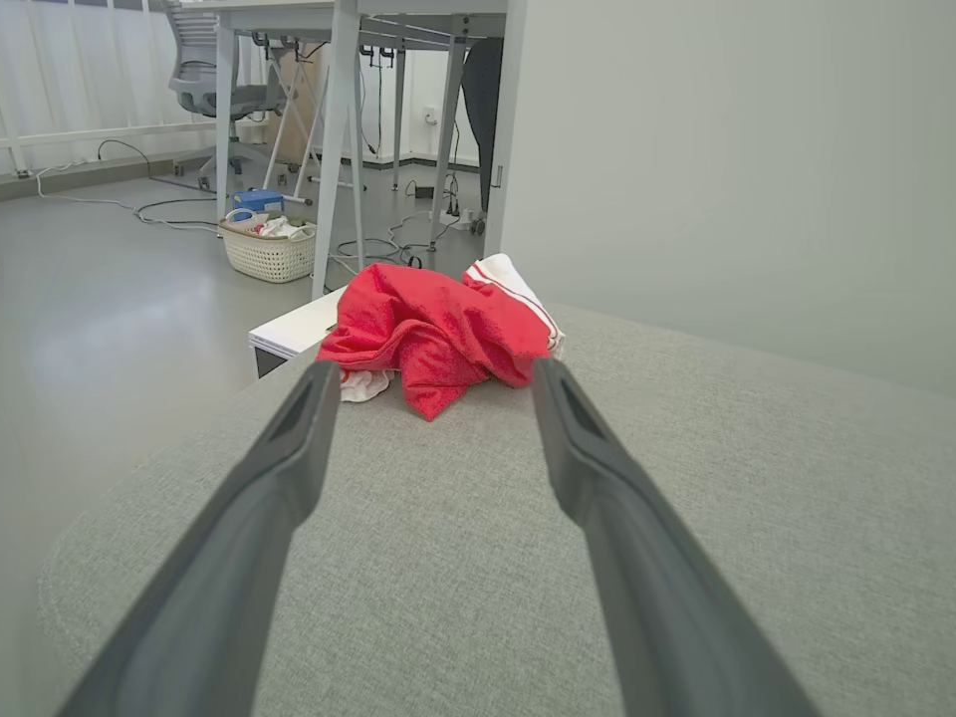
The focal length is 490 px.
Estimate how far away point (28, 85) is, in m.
2.184
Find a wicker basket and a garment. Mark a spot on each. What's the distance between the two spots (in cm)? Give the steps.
Wicker basket: pixel (270, 248), depth ≈ 142.4 cm
Garment: pixel (438, 334), depth ≈ 34.5 cm
Gap in the image plane ≈ 51.9 cm
Depth gap = 142.4 − 34.5 = 107.9 cm
Distance = √(gap in the image plane² + depth gap²) = √(51.9² + 107.9²) = 119.7 cm
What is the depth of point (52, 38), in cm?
220.3
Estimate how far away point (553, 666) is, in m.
0.213
